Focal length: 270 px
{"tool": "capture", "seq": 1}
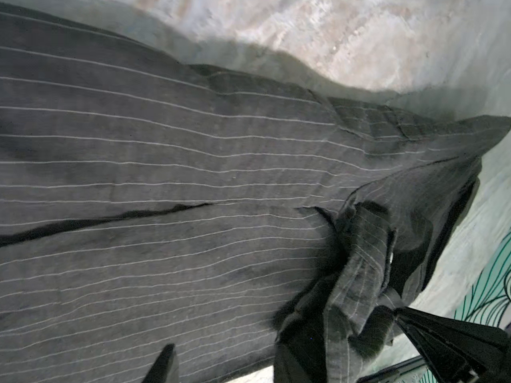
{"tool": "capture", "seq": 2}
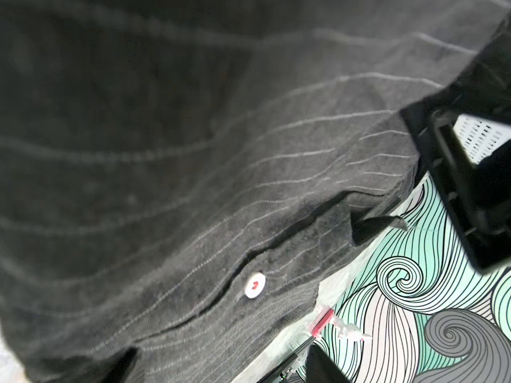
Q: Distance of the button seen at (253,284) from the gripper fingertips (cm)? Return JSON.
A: {"answer_cm": 4.3}
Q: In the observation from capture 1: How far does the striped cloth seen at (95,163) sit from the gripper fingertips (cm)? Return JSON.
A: {"answer_cm": 12.1}
